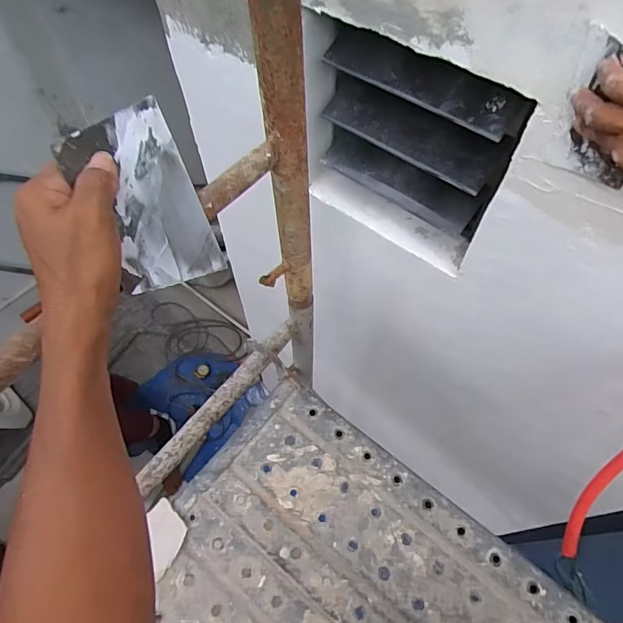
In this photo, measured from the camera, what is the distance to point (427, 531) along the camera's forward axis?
588mm

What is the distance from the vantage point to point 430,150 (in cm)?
69.0

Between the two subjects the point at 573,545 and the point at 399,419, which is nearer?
the point at 573,545

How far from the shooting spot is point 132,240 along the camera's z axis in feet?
1.131

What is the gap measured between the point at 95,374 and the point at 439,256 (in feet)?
2.178

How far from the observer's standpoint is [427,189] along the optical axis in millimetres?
754

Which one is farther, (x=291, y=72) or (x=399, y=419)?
(x=399, y=419)

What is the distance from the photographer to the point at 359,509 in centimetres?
59.9

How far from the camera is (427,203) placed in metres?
0.770

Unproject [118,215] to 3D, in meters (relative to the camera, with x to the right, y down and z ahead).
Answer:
(-0.148, -0.073, 0.336)

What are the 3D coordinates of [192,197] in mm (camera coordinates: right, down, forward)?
(-105, -100, 388)

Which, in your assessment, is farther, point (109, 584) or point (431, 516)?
point (431, 516)

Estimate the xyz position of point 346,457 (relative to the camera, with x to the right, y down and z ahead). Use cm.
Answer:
(5.1, 21.3, 64.1)

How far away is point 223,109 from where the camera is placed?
3.351 feet

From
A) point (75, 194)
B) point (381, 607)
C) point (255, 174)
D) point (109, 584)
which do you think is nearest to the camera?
point (109, 584)

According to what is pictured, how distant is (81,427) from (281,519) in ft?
1.296

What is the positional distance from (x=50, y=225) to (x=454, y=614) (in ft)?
1.994

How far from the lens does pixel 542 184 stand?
1.800ft

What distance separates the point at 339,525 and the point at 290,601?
0.107 m

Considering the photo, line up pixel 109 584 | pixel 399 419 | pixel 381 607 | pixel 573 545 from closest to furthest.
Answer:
1. pixel 109 584
2. pixel 381 607
3. pixel 573 545
4. pixel 399 419

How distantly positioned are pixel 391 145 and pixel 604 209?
324 mm

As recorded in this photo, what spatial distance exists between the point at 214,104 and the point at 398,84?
541mm

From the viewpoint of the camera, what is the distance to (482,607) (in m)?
0.544
